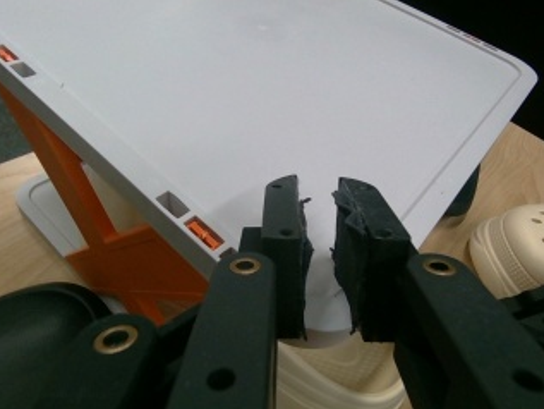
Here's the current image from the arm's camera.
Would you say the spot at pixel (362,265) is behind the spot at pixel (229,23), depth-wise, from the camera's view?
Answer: No
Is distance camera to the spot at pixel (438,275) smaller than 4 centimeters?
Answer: No
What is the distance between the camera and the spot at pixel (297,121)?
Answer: The spot at pixel (297,121) sits 15 centimeters from the camera.
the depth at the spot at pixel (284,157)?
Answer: Relative to the camera, the spot at pixel (284,157) sits at a depth of 13 centimeters.
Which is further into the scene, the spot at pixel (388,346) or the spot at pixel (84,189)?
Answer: Checking the spot at pixel (388,346) against the spot at pixel (84,189), the farther from the camera turns out to be the spot at pixel (388,346).
